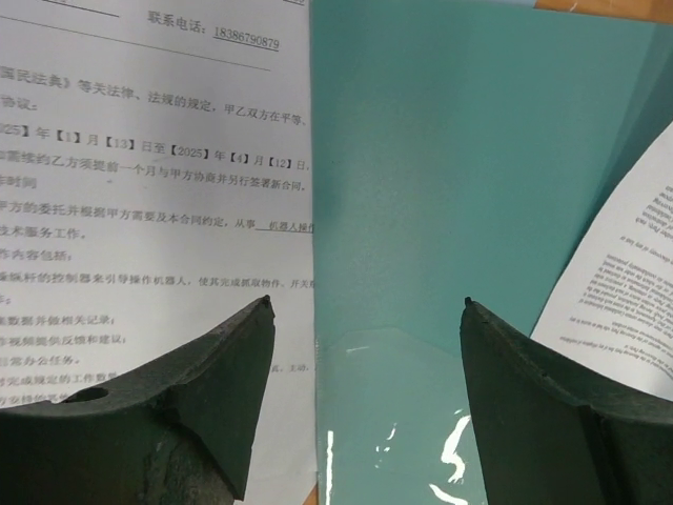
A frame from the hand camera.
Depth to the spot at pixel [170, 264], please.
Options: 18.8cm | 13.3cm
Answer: 18.8cm
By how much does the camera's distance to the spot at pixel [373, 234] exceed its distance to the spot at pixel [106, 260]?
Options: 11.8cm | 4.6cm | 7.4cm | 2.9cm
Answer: 2.9cm
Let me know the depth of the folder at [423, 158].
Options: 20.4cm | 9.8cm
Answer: 20.4cm
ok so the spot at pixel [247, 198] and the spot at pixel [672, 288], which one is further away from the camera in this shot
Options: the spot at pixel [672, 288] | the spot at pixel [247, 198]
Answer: the spot at pixel [672, 288]
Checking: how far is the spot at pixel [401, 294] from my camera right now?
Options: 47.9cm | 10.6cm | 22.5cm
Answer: 22.5cm
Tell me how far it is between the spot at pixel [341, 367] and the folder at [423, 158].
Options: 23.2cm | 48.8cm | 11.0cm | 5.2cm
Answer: 11.0cm
